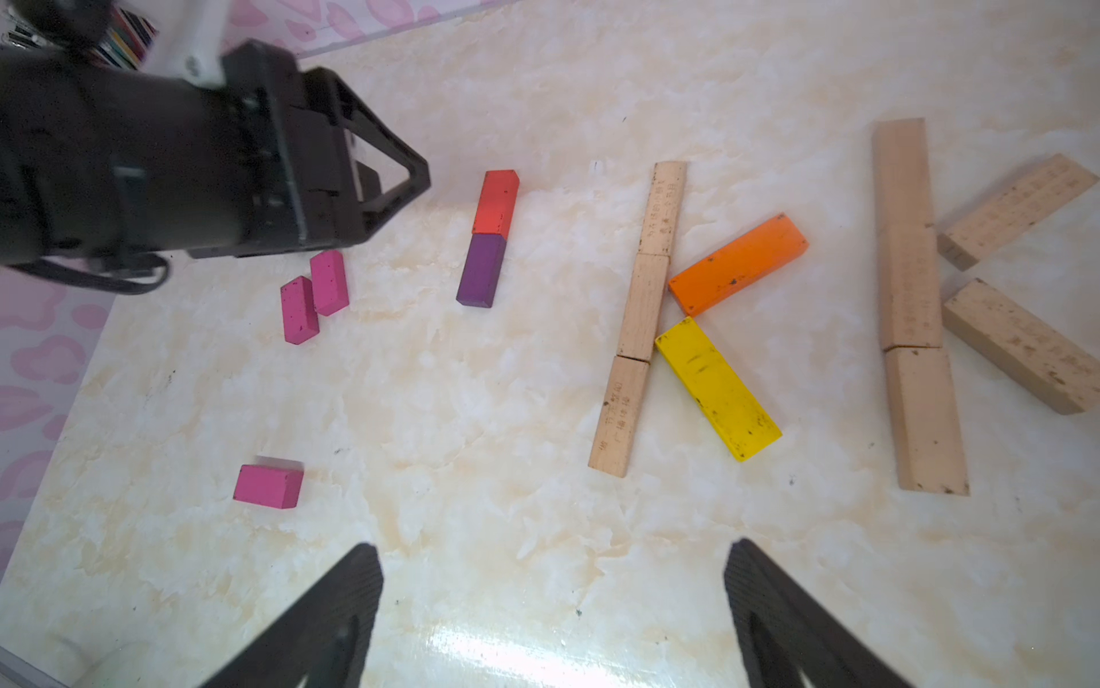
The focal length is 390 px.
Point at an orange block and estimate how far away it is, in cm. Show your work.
Position in the image: (773, 245)
Opposite edges: (726, 244), (749, 284)
Span in pixels = sqrt((749 - 726)^2 + (284 - 244)^2) = 46 px
Real span: about 3.1 cm
Depth = focal length * real span / span in pixels = 390 * 3.1 / 46 = 26.3 cm
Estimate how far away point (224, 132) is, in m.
0.141
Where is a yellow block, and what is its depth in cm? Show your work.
Position in the image: (746, 428)
Opposite edges: (697, 403), (736, 374)
Span in pixels = sqrt((736 - 697)^2 + (403 - 374)^2) = 49 px
Real span: about 3.0 cm
Depth = focal length * real span / span in pixels = 390 * 3.0 / 49 = 23.9 cm
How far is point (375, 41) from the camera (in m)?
0.490
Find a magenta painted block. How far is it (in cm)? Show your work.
Position in the image: (299, 313)
Opposite edges: (297, 278), (302, 342)
Span in pixels = sqrt((302 - 297)^2 + (342 - 278)^2) = 64 px
Real span: about 6.4 cm
Depth = focal length * real span / span in pixels = 390 * 6.4 / 64 = 39.0 cm
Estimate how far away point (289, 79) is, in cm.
13.8
